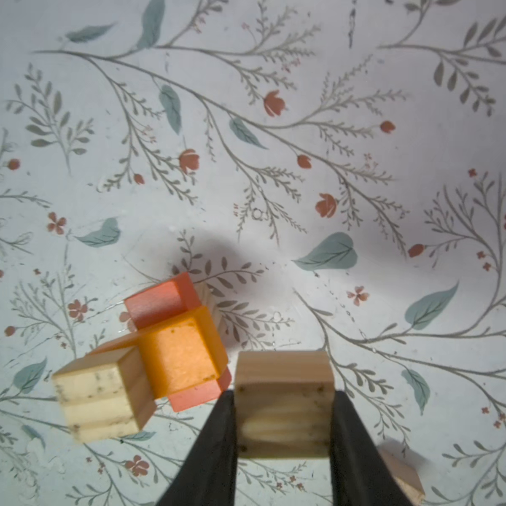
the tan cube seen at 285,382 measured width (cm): 2.9
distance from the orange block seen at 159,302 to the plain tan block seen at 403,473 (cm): 16.2
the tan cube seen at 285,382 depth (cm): 8.4
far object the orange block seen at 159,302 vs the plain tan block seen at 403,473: plain tan block
